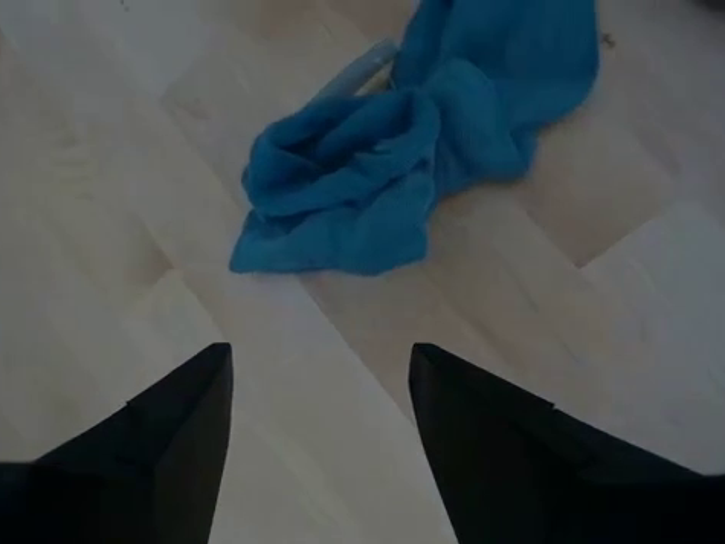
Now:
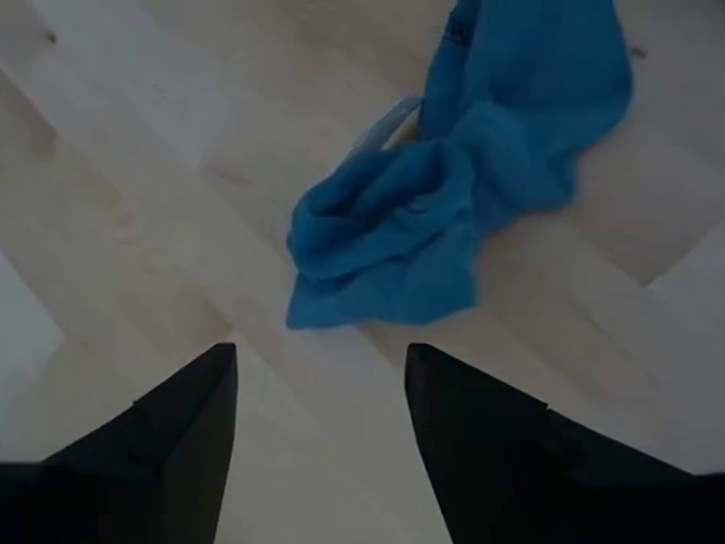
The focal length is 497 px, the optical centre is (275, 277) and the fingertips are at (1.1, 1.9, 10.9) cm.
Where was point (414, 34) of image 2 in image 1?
out of view
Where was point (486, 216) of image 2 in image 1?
[443, 175]
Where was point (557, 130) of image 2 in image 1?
[523, 101]
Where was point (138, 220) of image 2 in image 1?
[83, 146]
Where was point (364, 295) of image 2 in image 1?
[312, 239]
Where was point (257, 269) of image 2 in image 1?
[205, 209]
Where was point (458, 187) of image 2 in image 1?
[424, 134]
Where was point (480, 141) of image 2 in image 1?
[450, 95]
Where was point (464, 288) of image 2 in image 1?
[415, 240]
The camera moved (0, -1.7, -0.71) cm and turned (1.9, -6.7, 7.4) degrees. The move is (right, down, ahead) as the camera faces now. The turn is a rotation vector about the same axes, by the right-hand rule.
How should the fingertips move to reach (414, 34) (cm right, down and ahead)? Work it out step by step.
Same point in image 1: out of view, so can't triangulate
Estimated depth ≈ 20.7 cm
Right of the camera = (x - centre x) × depth / focal length = (414 - 275) × 20.7 / 497 = 5.8 cm
Down from the camera = (y - centre y) × depth / focal length = (34 - 277) × 20.7 / 497 = -10.1 cm
From the fingertips = (right, down, depth) - fingertips = (5.8, -10.1, 20.7) - (1.1, 1.9, 10.9) = (4.7, -12.0, 9.8) cm
Between the fingers? no
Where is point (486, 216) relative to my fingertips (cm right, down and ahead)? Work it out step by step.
Same point in image 1: (443, 175)
Lens distortion: small
Corrected for the turn = (443, 175) rotated by (-1.9, 6.7, -7.4) degrees = (495, 162)
Parallax in y = 162 - 216 = -54 px
Pixels from centre = 162 - 277 = -115 px
Depth = (focal length × move down - pixels from centre × move ahead) / parallax = (497 × (-1.7) - (-115) × (-0.71)) / (-54) = (-844.9 - 81.65) / (-54) = -926.55 / (-54) = 17.2 cm
Right of the camera = (x - centre x) × depth / focal length = (486 - 275) × 17.2 / 497 = 7.3 cm
Down from the camera = (y - centre y) × depth / focal length = (216 - 277) × 17.2 / 497 = -2.1 cm
From the fingertips = (right, down, depth) - fingertips = (7.3, -2.1, 17.2) - (1.1, 1.9, 10.9) = (6.2, -4.0, 6.3) cm
Between the fingers? no
